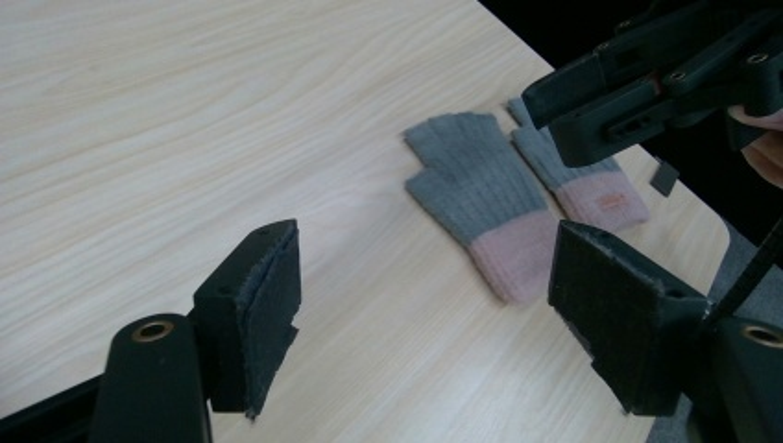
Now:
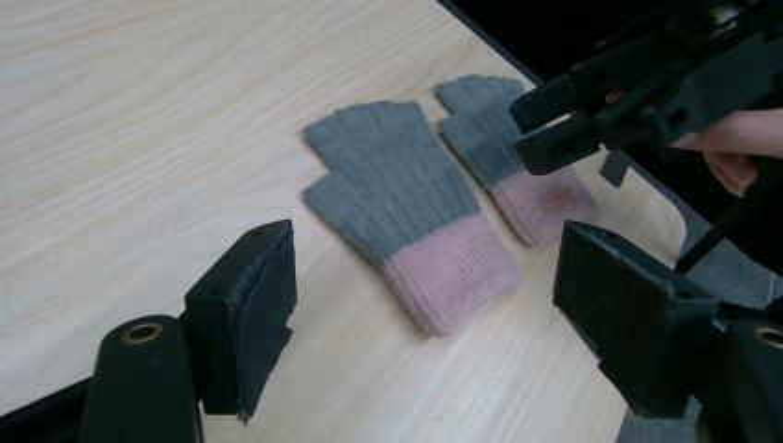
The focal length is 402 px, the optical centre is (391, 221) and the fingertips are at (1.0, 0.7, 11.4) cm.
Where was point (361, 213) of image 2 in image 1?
[452, 202]
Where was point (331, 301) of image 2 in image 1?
[428, 270]
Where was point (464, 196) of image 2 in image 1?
[533, 194]
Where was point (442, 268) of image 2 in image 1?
[517, 250]
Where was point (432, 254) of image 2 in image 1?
[510, 238]
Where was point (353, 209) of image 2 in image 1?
[446, 198]
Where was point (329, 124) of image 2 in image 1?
[424, 129]
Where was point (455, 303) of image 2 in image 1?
[529, 278]
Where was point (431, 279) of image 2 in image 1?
[509, 258]
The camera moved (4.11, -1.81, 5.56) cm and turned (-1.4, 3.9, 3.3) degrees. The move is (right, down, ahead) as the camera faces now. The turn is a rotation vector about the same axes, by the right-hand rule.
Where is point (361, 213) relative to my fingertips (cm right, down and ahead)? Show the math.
In image 1: (452, 202)
Lens distortion: small
Without the rotation = (452, 202) rotated by (1.4, -3.9, -3.3) degrees = (423, 190)
Shift in x = 423 - 361 = 62 px
Pixels from centre = 423 - 391 = 32 px
Depth = (focal length * move right - pixels from centre * move ahead) / shift = (402 * 4.11 - 32 * 5.56) / 62 = (1652.22 - 177.92) / 62 = 1474.3 / 62 = 23.8 cm
Right of the camera = (x - centre x) * depth / focal length = (361 - 391) * 23.8 / 402 = -1.8 cm
Down from the camera = (y - centre y) * depth / focal length = (213 - 221) * 23.8 / 402 = -0.5 cm
From the fingertips = (right, down, depth) - fingertips = (-1.8, -0.5, 23.8) - (1.0, 0.7, 11.4) = (-2.8, -1.2, 12.4) cm
If I closed now, would that point be between the fingertips? no
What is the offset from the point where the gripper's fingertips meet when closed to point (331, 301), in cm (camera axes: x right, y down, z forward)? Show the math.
In image 1: (428, 270)
Lens distortion: small
Without the rotation = (428, 270) rotated by (1.4, -3.9, -3.3) degrees = (403, 258)
Shift in x = 403 - 331 = 72 px
Pixels from centre = 403 - 391 = 12 px
Depth = (focal length * move right - pixels from centre * move ahead) / shift = (402 * 4.11 - 12 * 5.56) / 72 = (1652.22 - 66.72) / 72 = 1585.5 / 72 = 22.0 cm
Right of the camera = (x - centre x) * depth / focal length = (331 - 391) * 22.0 / 402 = -3.3 cm
Down from the camera = (y - centre y) * depth / focal length = (301 - 221) * 22.0 / 402 = 4.4 cm
From the fingertips = (right, down, depth) - fingertips = (-3.3, 4.4, 22.0) - (1.0, 0.7, 11.4) = (-4.3, 3.7, 10.6) cm
If I closed now, would that point be between the fingertips? no
